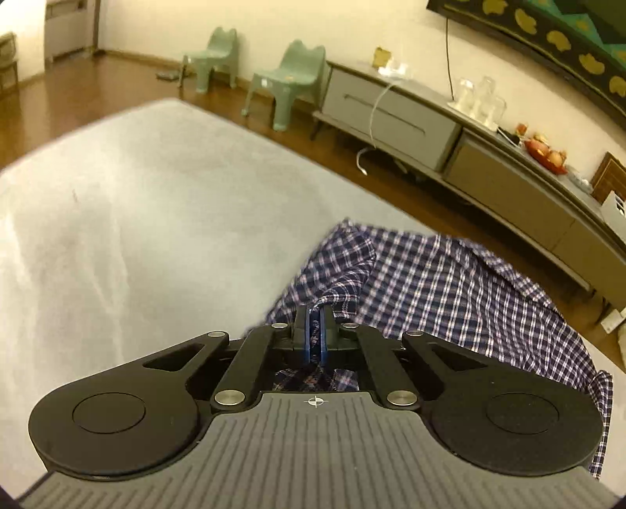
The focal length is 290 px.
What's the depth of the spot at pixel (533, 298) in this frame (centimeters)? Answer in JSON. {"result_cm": 24.6}
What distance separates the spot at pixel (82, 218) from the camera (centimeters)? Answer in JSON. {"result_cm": 21.3}
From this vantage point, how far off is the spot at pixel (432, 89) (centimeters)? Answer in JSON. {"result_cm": 118.1}
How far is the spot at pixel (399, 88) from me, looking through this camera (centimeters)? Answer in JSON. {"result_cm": 100.6}
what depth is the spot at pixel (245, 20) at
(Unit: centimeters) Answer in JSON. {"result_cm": 146.5}
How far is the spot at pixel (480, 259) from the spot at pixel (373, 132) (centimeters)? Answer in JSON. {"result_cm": 105.5}
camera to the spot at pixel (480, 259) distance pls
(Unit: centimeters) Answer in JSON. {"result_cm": 26.7}
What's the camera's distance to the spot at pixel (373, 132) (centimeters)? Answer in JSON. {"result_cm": 117.4}
